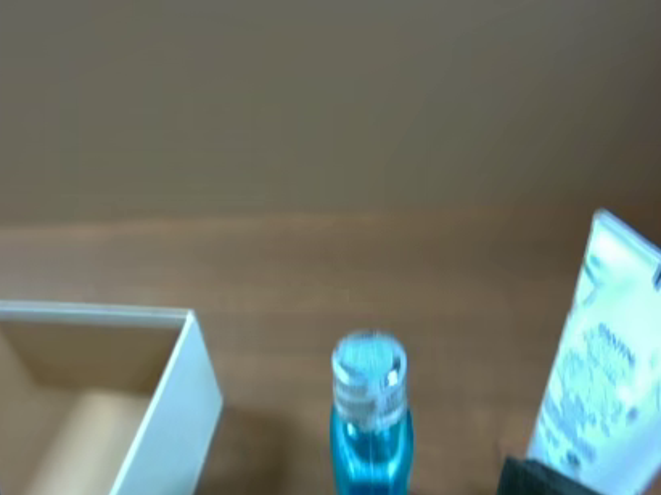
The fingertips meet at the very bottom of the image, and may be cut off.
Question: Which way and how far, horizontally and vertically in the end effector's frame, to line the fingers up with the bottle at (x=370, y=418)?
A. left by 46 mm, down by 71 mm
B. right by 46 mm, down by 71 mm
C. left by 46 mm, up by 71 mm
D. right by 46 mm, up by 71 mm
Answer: B. right by 46 mm, down by 71 mm

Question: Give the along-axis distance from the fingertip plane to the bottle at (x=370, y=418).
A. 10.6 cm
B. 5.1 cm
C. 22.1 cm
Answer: A. 10.6 cm

